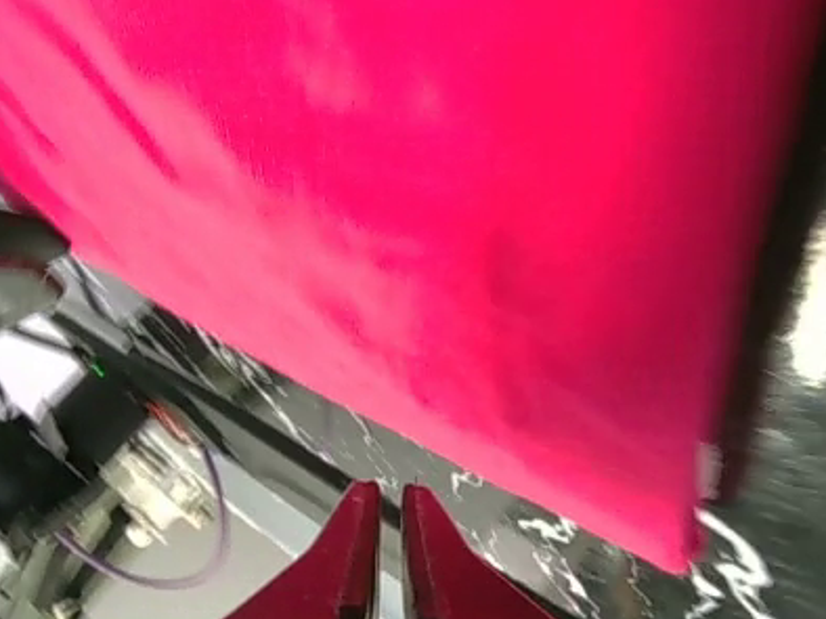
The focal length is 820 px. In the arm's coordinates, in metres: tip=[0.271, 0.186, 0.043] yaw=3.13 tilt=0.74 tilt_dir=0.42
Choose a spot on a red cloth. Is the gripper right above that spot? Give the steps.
Red cloth: at (435, 137)
Going straight down, the gripper lands at: (442, 430)
Error right in the image ≈ -0.008 m
Error up in the image ≈ 0.072 m
Image right, in the arm's axes = (cos(yaw), sin(yaw)) = (cos(3.13), sin(3.13)) = (-1.000, 0.012)
Image up, in the arm's axes = (-sin(yaw), cos(yaw)) = (-0.012, -1.000)
Move = error right × image right + error up × image up = -0.008 × (-1.000, 0.012) + 0.072 × (-0.012, -1.000) = (0.007, -0.072) m
New position = tip + move = (0.271, 0.186) + (0.007, -0.072) = (0.278, 0.114) m
Distance to move = √(0.007² + (-0.072)²) = 0.072 m
Lined up (within 0.02 m)? 0.072 ≥ 0.02, so no
